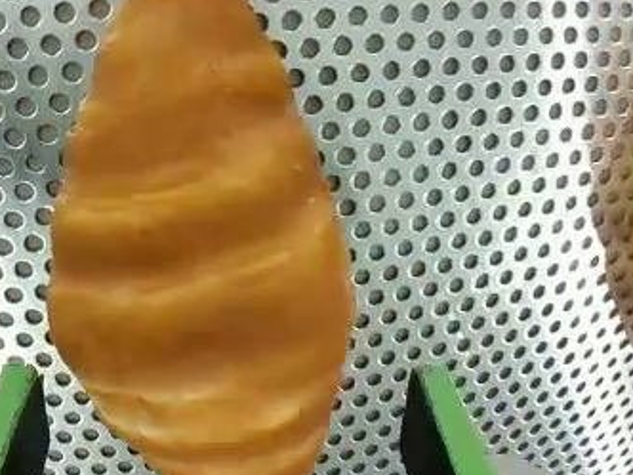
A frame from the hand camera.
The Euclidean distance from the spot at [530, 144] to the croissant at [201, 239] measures 10.2 centimetres.
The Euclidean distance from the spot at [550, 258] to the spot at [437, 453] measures 10.2 centimetres.
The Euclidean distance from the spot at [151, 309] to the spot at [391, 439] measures 11.4 centimetres.
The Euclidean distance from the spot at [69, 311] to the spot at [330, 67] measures 8.4 centimetres.
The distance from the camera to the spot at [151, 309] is 13.1 centimetres.
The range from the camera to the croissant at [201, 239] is 13.0 centimetres.
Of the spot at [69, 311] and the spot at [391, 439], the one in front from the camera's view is the spot at [69, 311].
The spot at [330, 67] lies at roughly 16.6 centimetres from the camera.
